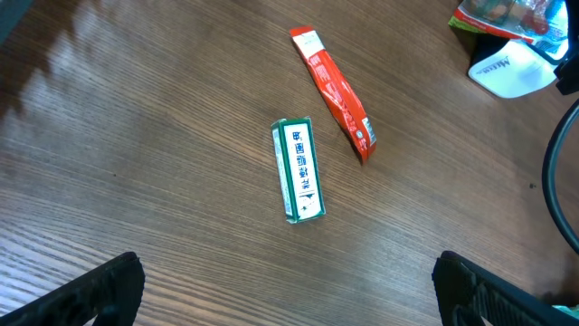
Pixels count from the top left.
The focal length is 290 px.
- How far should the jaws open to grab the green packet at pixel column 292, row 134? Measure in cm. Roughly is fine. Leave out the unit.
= 4
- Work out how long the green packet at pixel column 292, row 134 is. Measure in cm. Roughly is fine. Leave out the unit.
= 9
